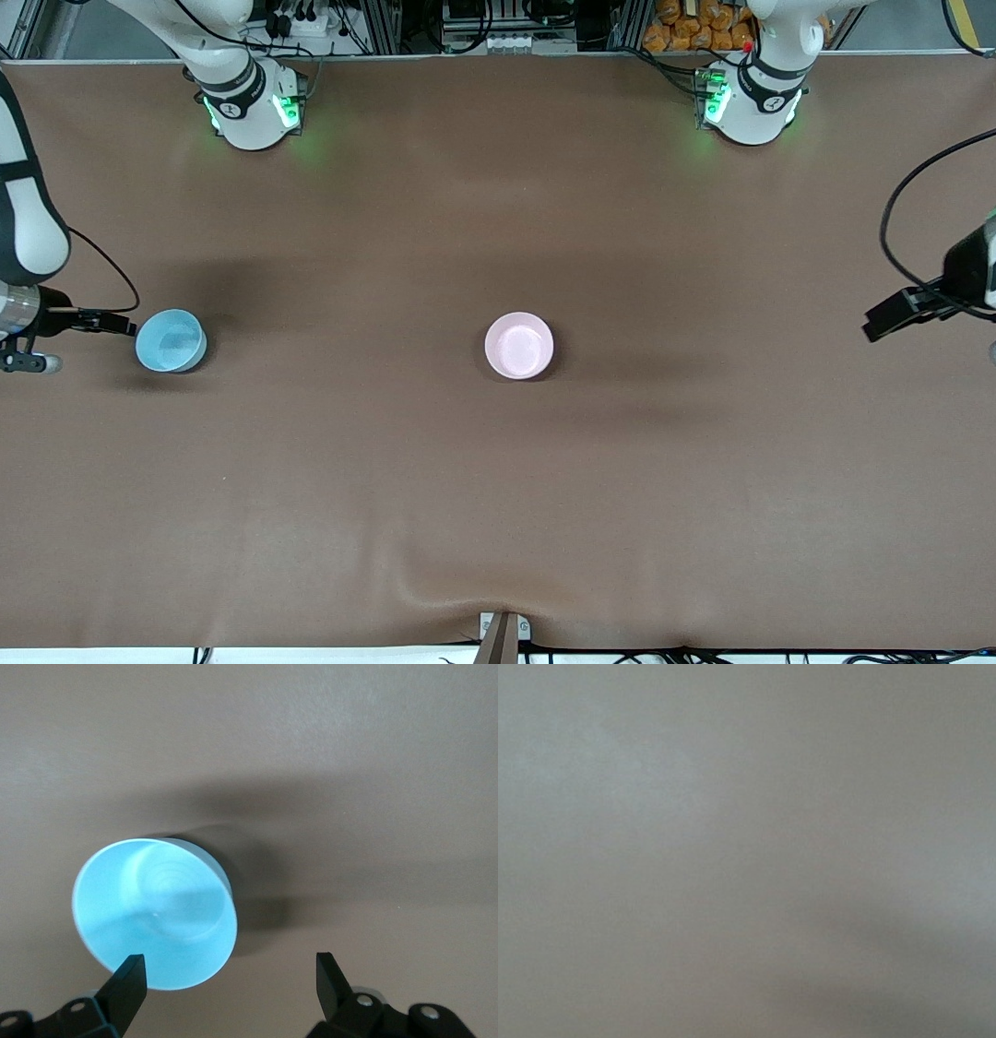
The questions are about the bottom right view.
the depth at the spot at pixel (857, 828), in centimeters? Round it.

55 cm

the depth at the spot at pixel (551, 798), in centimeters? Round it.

55 cm

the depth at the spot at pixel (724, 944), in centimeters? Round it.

55 cm

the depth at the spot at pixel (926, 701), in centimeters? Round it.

54 cm

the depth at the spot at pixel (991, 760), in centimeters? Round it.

54 cm

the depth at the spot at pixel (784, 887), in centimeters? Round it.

55 cm

